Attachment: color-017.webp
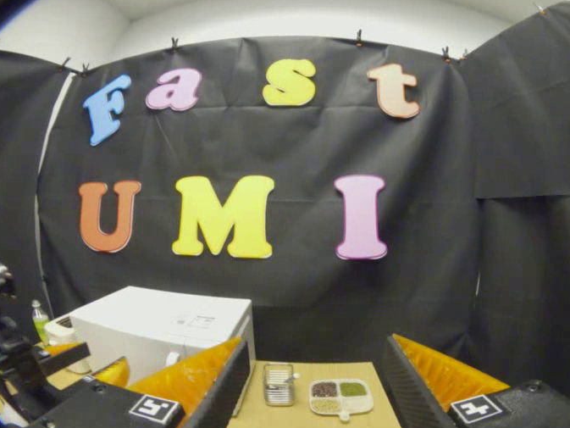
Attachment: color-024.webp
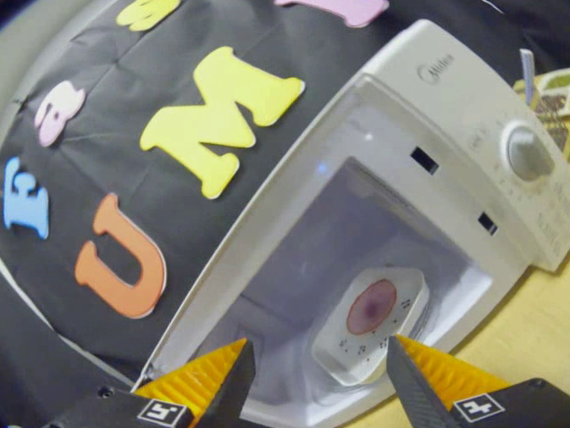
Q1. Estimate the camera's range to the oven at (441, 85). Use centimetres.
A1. ~12.5 cm

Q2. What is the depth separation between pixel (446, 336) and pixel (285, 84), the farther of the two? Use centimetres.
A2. ~38.4 cm

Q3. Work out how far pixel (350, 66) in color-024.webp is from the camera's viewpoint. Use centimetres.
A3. ~54.7 cm

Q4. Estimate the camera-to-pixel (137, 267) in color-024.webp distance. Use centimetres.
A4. ~62.9 cm

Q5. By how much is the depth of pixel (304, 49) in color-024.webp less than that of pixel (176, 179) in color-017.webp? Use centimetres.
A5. 38.4 cm

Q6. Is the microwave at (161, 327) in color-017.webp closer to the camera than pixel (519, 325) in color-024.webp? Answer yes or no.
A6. No

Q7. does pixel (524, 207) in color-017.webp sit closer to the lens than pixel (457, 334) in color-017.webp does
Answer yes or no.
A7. Yes

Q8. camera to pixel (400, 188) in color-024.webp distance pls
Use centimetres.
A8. ~17.1 cm

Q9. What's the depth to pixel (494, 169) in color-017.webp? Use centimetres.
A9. ~73.8 cm

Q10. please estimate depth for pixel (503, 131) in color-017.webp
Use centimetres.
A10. ~67.3 cm

